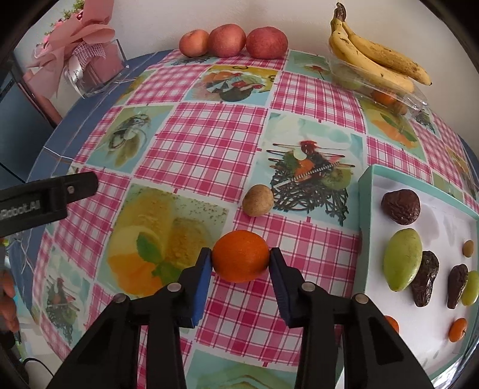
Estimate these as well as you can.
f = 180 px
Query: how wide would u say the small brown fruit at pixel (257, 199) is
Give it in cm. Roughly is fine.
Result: 2 cm
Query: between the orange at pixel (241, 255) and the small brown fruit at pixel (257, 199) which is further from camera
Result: the small brown fruit
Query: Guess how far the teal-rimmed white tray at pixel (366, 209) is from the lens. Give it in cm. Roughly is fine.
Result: 12 cm
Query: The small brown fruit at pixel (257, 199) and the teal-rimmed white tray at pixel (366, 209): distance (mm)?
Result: 90 mm
